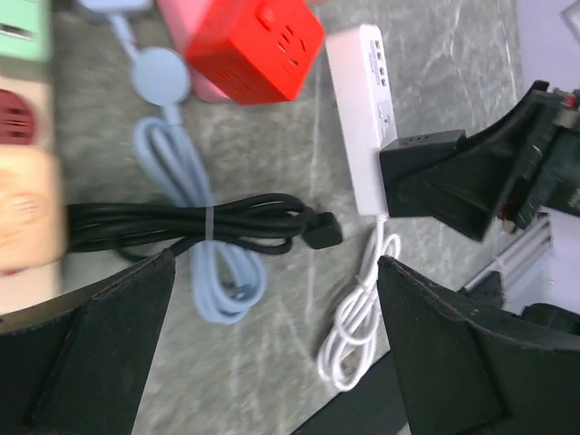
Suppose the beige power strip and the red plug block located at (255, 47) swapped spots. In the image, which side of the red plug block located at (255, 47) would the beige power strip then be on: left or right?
right

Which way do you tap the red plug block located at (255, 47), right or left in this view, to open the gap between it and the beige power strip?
right

